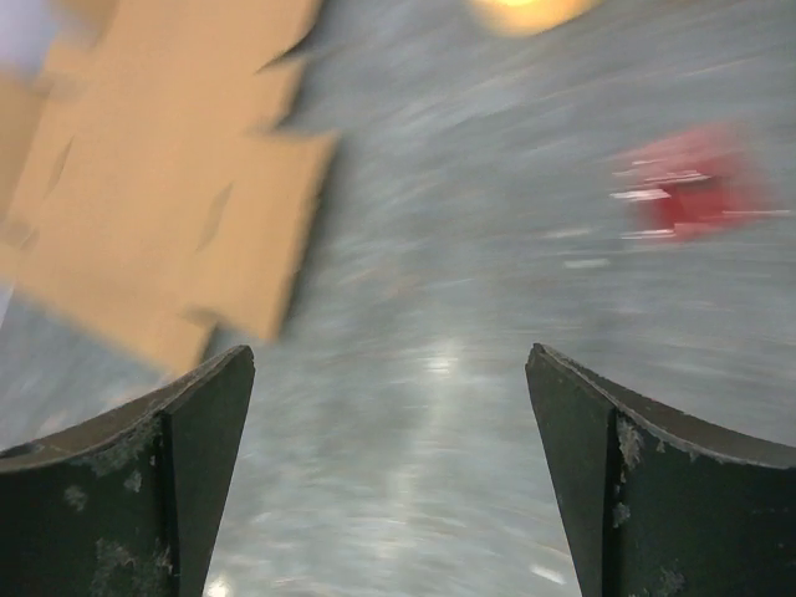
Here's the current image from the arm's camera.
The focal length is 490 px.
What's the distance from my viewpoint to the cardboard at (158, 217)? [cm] 48.3
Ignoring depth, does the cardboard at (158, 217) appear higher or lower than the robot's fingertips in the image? higher
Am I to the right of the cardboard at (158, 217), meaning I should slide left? yes
